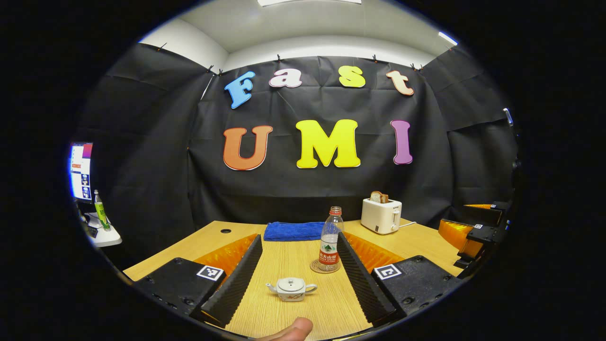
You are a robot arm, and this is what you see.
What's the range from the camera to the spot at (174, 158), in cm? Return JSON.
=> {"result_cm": 65.7}
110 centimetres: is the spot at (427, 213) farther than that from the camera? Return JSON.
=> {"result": false}
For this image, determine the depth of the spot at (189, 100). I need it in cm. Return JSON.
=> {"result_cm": 71.6}
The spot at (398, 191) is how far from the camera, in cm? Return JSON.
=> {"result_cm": 74.8}
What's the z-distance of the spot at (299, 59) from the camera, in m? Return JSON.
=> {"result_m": 0.902}
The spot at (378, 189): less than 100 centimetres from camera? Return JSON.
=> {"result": true}
